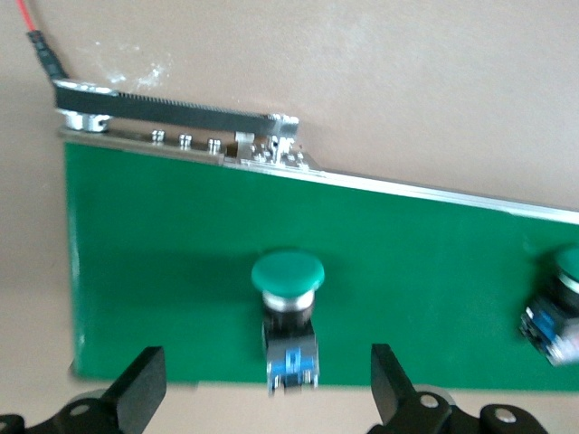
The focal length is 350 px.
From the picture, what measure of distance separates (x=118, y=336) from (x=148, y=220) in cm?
8.1

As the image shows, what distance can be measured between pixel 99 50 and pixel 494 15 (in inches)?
10.30

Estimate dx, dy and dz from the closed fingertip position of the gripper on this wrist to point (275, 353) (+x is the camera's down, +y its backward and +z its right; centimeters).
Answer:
(1.5, -3.9, 0.0)

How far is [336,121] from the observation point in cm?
25.2

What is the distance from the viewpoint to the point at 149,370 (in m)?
0.13

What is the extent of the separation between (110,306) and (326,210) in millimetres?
139

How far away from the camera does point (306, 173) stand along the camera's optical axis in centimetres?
19.3

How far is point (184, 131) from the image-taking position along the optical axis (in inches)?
8.11

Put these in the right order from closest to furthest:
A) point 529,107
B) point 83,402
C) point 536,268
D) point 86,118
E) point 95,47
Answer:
point 83,402 → point 86,118 → point 95,47 → point 536,268 → point 529,107

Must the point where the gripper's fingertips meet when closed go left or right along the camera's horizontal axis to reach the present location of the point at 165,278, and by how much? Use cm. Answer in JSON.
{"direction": "left", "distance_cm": 6.4}

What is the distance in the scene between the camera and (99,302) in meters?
0.20

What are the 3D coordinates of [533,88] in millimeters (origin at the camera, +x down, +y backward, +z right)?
(-101, -263, 183)

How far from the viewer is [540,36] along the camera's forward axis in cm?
24.9

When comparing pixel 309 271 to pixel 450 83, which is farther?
pixel 450 83

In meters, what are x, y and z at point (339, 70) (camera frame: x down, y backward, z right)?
(-0.103, -0.239, 0.032)

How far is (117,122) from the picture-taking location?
0.18 m

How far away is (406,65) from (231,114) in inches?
5.22

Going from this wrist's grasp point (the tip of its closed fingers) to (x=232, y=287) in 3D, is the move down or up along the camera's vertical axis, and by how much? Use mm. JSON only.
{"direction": "up", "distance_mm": 22}

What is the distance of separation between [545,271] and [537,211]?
48mm

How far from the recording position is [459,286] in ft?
0.76

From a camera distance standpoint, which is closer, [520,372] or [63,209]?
[63,209]

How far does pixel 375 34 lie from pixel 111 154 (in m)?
0.18

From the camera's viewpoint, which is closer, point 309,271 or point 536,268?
point 309,271

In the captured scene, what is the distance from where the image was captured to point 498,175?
28.8cm

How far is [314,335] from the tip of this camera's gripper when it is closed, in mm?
49

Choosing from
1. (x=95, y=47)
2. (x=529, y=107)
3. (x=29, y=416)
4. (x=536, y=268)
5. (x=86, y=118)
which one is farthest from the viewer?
(x=29, y=416)

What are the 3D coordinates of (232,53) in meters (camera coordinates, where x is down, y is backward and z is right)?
(-0.108, -0.226, -0.039)
